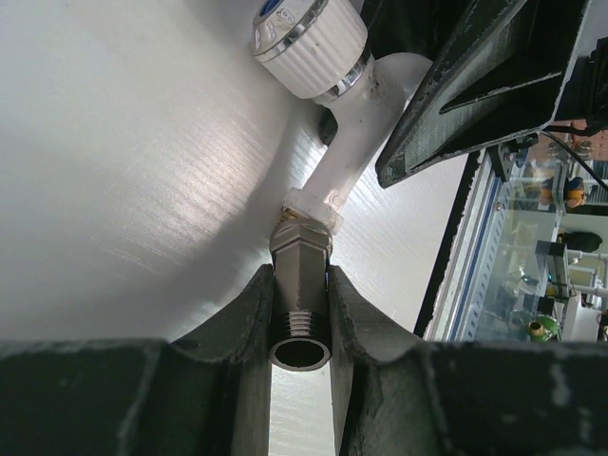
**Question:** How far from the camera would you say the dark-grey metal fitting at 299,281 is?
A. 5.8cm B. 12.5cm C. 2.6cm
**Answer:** B.

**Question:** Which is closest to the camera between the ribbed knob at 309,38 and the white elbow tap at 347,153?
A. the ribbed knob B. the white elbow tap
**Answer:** A.

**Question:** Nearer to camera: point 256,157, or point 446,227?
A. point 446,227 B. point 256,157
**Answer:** B.

